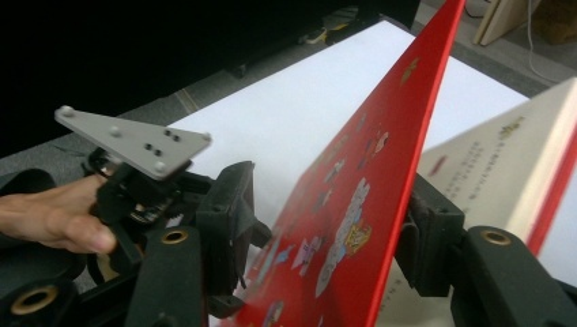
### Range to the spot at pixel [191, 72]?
127.4 cm

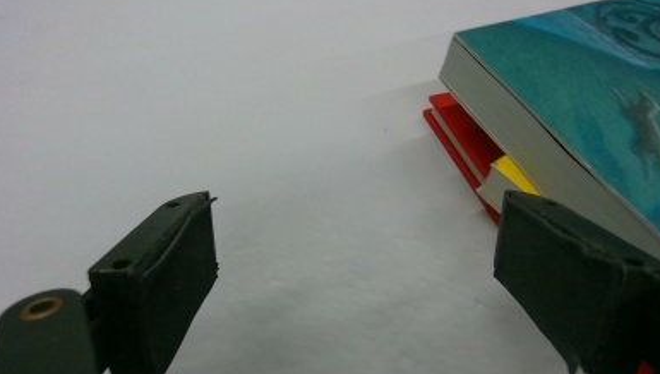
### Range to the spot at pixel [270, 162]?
15.7 cm

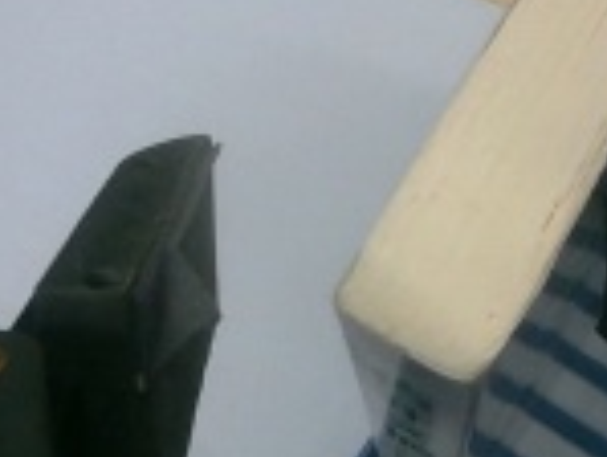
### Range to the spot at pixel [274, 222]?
38.5 cm

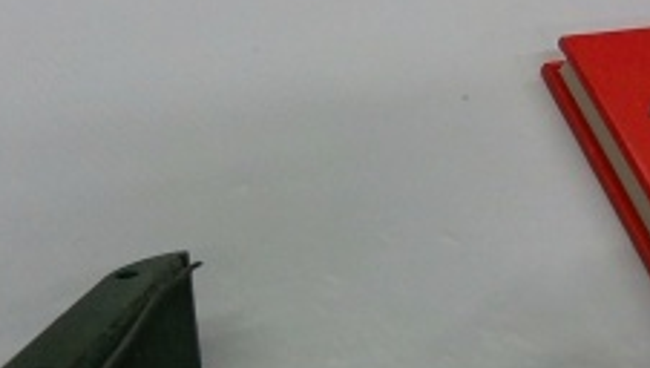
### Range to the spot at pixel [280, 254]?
11.5 cm

